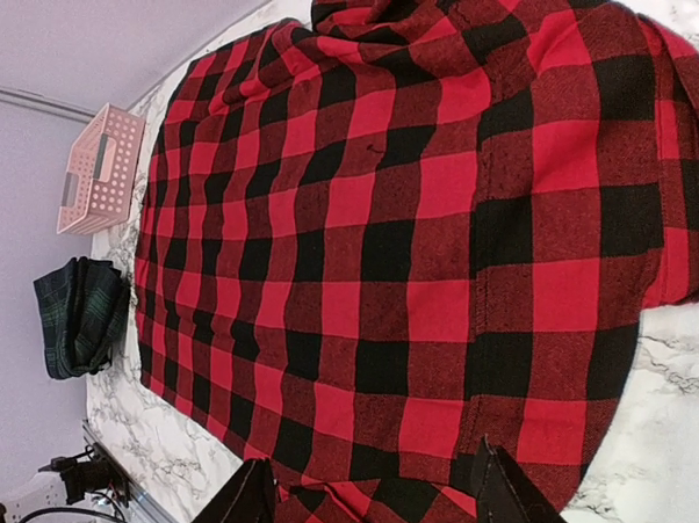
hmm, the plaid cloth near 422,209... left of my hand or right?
right

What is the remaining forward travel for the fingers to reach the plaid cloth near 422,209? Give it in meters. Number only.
0.177

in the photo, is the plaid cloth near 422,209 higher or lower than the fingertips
higher

